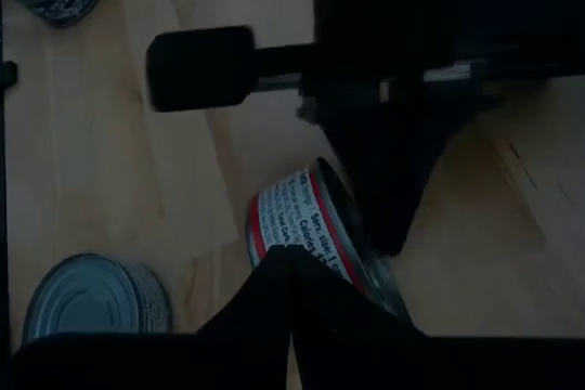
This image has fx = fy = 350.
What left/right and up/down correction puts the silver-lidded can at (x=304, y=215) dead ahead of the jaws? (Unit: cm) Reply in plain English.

To point right at the silver-lidded can at (x=304, y=215), I need to shift 0.6cm right and 1.0cm up.

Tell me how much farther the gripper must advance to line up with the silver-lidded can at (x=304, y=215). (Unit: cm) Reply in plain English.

The fingertips would draw level with the silver-lidded can at (x=304, y=215) after a forward move of 0.9cm.

